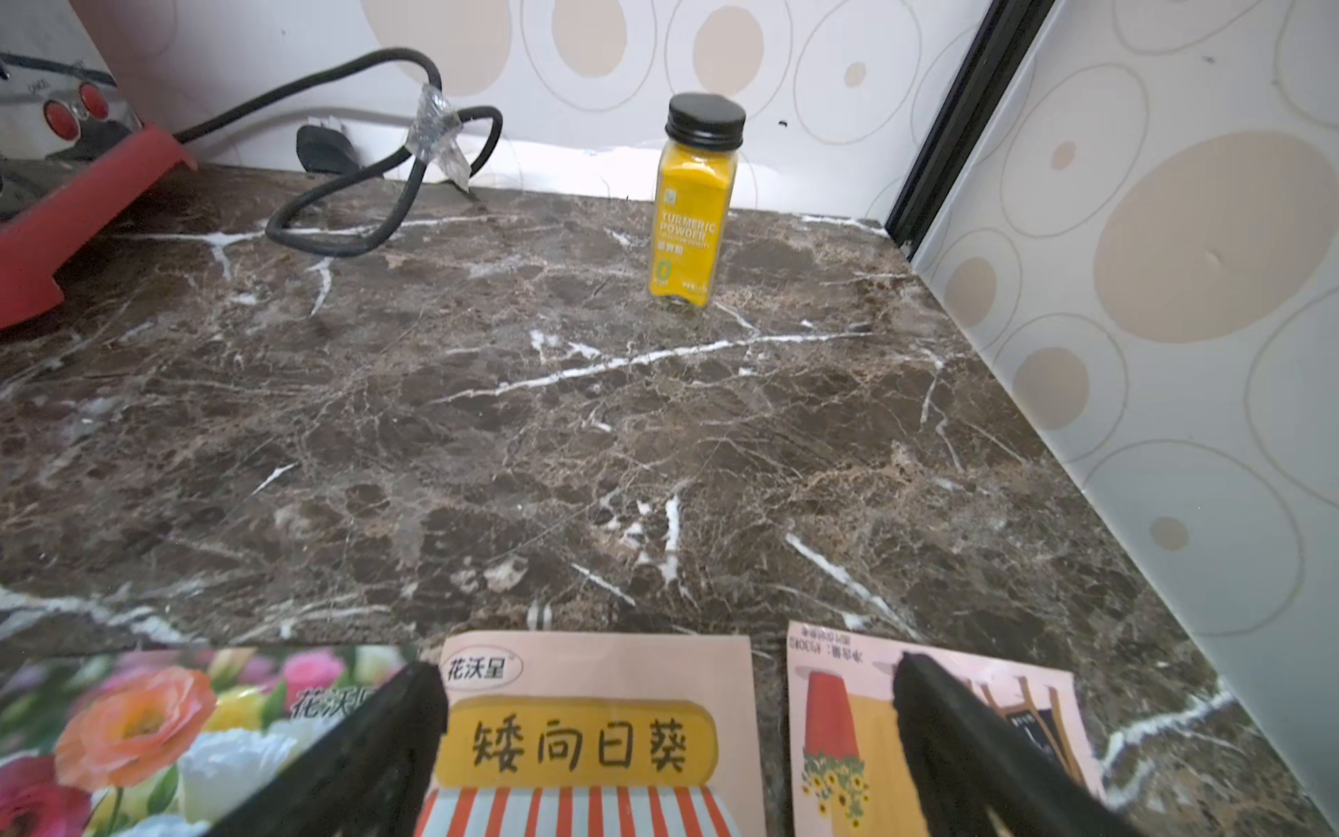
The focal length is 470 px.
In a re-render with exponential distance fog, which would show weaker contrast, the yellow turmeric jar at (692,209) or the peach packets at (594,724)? the yellow turmeric jar
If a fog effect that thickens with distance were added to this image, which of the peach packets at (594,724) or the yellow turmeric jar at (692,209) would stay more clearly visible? the peach packets
